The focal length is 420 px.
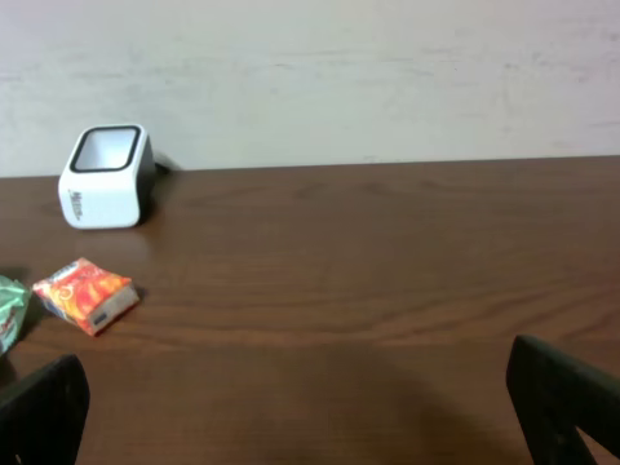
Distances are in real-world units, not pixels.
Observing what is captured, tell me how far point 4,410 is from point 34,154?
2.112ft

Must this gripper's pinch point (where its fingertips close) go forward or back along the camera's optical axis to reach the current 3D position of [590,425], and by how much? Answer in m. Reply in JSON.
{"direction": "back", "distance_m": 0.022}

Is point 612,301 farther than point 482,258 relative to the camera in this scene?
No

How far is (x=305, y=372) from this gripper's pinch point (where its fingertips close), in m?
0.21

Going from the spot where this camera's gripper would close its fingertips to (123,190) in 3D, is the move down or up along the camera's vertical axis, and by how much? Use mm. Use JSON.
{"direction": "up", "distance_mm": 80}

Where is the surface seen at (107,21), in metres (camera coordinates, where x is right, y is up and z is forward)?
(-0.251, 0.263, 0.502)

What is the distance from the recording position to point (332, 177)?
0.58 meters

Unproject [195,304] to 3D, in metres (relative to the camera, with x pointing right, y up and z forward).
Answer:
(-0.100, -0.062, 0.360)

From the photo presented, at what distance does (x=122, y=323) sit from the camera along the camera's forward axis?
34.0 centimetres

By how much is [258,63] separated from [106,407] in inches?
16.99

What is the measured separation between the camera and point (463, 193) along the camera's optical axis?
0.53m

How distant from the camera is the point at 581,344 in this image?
1.048 ft

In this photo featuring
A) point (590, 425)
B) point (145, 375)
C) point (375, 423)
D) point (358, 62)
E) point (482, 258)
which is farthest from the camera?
point (358, 62)

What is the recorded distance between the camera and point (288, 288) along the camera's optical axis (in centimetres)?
37.7

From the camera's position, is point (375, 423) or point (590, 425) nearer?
point (590, 425)

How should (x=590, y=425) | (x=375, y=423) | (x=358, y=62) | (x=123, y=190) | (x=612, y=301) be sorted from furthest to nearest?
(x=358, y=62)
(x=123, y=190)
(x=612, y=301)
(x=375, y=423)
(x=590, y=425)

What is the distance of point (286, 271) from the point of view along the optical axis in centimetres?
39.8

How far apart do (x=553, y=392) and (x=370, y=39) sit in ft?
1.71

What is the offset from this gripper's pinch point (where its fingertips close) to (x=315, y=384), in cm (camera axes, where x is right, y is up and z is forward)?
(1.0, -7.0, 19.5)

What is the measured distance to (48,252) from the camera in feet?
1.41

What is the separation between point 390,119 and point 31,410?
56.4 centimetres

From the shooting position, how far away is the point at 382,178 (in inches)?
22.46

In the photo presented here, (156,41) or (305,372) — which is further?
(156,41)

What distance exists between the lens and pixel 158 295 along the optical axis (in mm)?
370

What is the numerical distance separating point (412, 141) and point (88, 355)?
481mm

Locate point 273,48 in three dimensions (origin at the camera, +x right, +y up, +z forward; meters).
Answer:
(-0.047, 0.233, 0.527)

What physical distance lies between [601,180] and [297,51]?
0.42m
